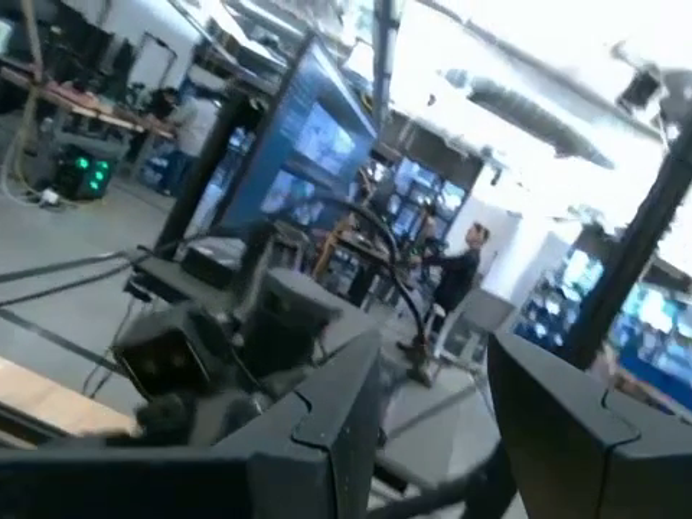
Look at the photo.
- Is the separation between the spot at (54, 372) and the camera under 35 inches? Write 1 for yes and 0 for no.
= 0
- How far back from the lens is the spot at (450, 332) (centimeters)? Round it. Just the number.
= 358
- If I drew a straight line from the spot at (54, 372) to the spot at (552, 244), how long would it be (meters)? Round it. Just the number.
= 3.91
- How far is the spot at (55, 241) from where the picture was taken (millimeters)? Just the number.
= 3352
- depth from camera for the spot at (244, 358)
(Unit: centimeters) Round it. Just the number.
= 36
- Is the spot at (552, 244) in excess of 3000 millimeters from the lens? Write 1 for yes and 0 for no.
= 1
